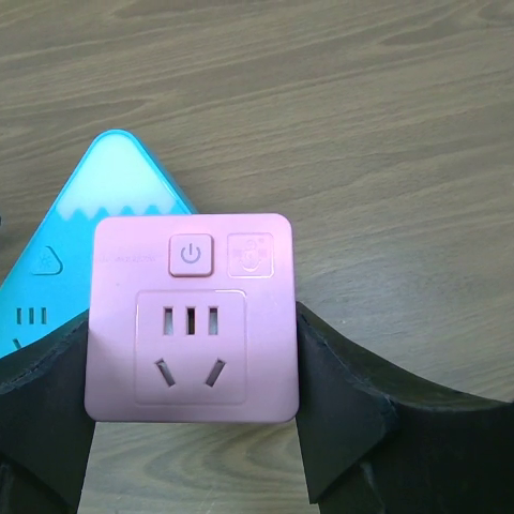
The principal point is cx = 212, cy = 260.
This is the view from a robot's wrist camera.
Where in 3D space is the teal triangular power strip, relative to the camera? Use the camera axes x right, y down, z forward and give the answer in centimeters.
(-4.3, -3.7, 19.5)
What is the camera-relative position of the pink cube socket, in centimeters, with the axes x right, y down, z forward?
(-0.6, 1.6, 11.9)
